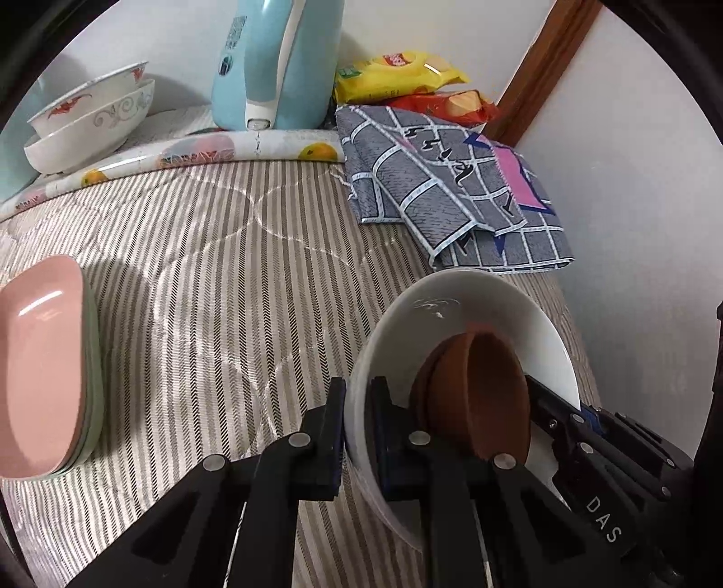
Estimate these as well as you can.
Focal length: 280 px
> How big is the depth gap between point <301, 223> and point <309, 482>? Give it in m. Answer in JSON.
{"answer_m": 0.146}
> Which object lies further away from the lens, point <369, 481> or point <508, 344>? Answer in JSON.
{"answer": "point <508, 344>"}
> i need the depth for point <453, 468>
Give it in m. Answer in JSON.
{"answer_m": 0.063}
